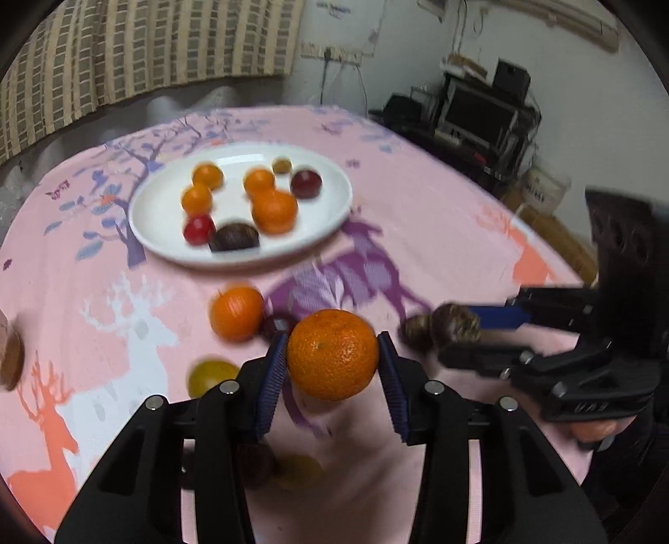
Versus the white plate @ column 157, row 214, is the dark cherry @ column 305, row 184 further right or further left in the image?
Answer: right
Do you think the dark cherry is narrow enough for the gripper fingers if they open to 26 millimetres? Return a boolean.
Answer: False
